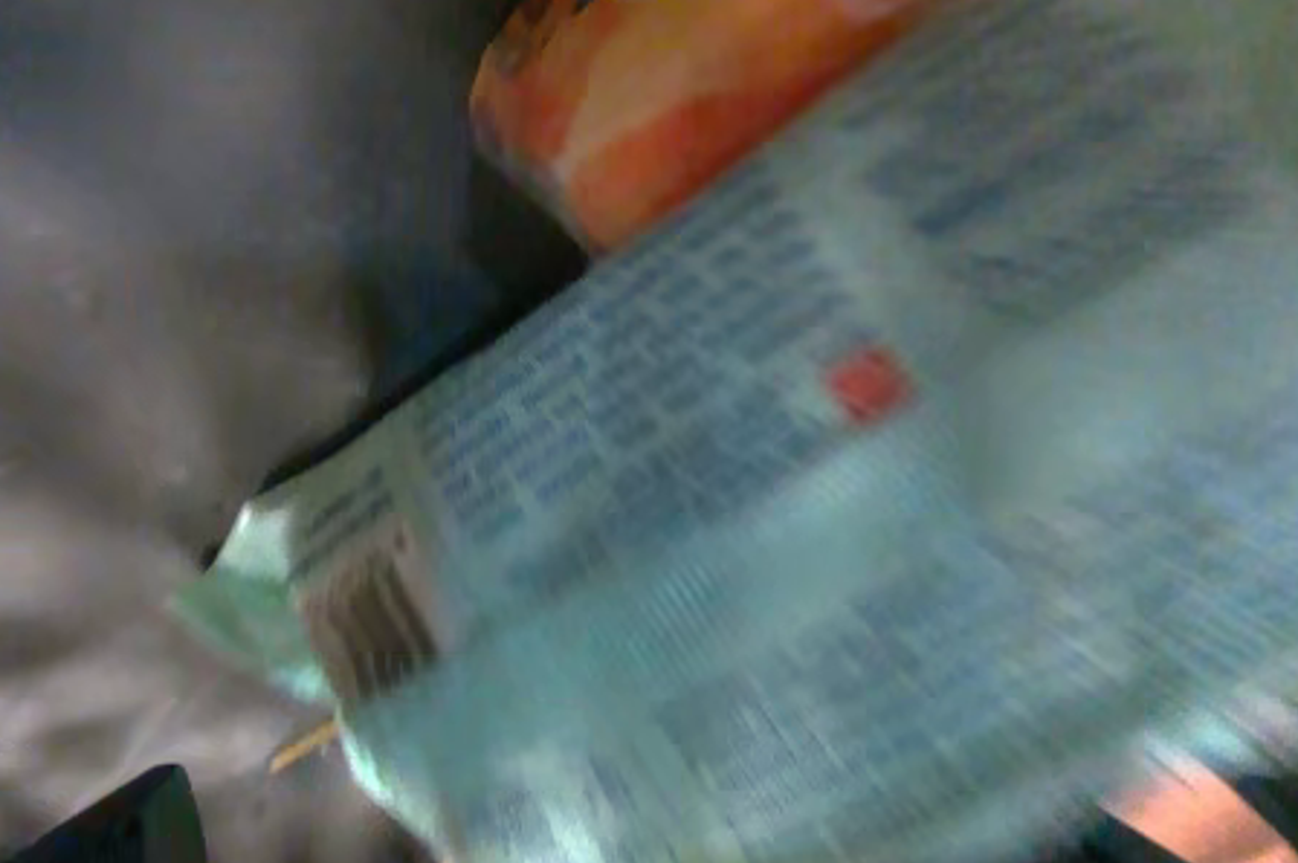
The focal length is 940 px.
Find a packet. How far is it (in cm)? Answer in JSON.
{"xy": [925, 516], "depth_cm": 7.1}
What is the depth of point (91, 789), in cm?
13.2
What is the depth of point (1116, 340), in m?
0.067
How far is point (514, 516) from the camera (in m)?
0.083
